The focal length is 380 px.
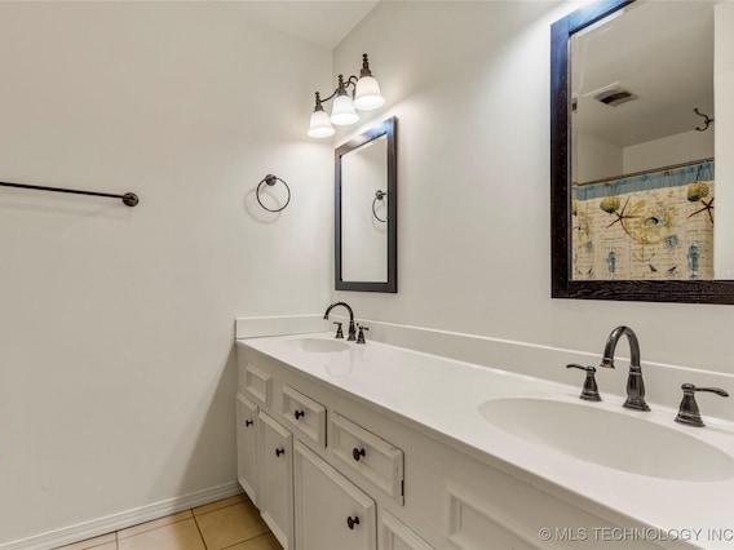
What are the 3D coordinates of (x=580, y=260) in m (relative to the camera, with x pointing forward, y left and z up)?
(1.11, -0.61, 0.04)

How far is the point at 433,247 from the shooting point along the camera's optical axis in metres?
1.59

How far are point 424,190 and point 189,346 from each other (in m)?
1.34

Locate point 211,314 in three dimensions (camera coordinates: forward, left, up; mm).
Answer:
(1909, 781, -197)

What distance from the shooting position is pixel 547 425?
3.21 feet

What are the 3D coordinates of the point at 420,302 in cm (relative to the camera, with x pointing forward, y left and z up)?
(165, -23, -12)

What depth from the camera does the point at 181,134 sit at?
6.07 feet

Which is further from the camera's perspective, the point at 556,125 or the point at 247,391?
the point at 247,391

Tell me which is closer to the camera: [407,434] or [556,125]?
[407,434]

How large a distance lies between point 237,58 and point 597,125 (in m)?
1.77

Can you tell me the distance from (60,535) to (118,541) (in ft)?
0.74

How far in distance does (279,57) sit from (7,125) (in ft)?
4.22

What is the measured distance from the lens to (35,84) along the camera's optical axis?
1.54 metres

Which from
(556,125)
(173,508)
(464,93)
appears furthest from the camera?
(173,508)

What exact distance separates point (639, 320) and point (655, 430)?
0.28 meters

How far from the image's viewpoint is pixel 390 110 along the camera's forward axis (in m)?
1.85

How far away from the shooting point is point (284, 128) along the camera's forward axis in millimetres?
2130

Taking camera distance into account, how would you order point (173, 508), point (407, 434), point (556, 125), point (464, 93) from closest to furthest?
point (407, 434) → point (556, 125) → point (464, 93) → point (173, 508)

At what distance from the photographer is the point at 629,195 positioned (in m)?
1.01

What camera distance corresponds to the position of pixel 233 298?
1.97 metres

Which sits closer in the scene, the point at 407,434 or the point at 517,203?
the point at 407,434

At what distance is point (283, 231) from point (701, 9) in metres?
1.78

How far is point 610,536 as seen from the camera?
530mm
